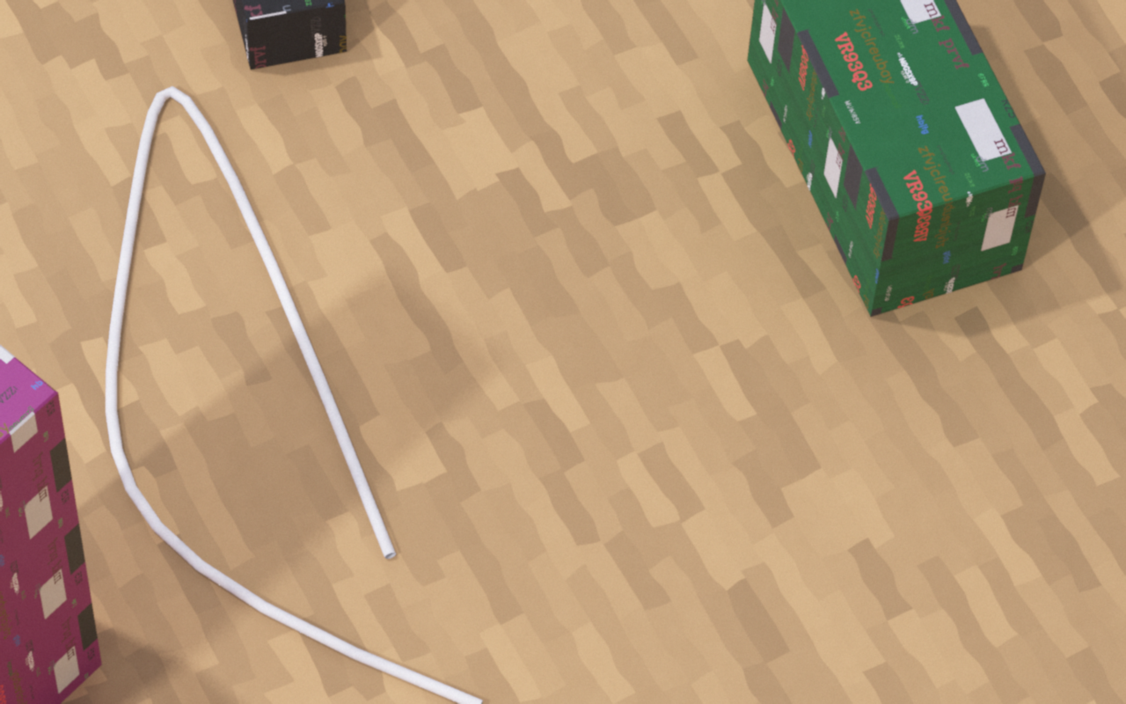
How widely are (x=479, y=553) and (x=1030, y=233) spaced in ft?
0.867

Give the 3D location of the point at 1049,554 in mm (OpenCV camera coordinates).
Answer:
(195, 81, 1555)

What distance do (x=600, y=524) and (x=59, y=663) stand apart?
0.225 meters

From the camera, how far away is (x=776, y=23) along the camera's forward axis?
161.5 cm

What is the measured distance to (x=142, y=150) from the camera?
1636 mm

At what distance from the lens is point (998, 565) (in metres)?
1.552

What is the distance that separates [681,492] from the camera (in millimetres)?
1565

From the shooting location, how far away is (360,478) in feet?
5.112

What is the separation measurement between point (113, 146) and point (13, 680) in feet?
0.918

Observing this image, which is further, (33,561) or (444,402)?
(444,402)

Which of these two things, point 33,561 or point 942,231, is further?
point 942,231

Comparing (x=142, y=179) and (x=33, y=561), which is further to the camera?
(x=142, y=179)

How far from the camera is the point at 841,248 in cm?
162.0

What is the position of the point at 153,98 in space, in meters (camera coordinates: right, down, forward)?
(-0.174, -0.108, 1.655)

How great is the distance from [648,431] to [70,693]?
0.842 feet

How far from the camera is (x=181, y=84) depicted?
165.9 cm

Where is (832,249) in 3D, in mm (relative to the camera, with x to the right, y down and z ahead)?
(113, -43, 1626)

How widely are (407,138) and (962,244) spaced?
24.2cm

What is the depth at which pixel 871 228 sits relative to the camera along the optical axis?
1.571m

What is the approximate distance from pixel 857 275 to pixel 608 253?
10.4 centimetres

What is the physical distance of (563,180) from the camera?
1640mm
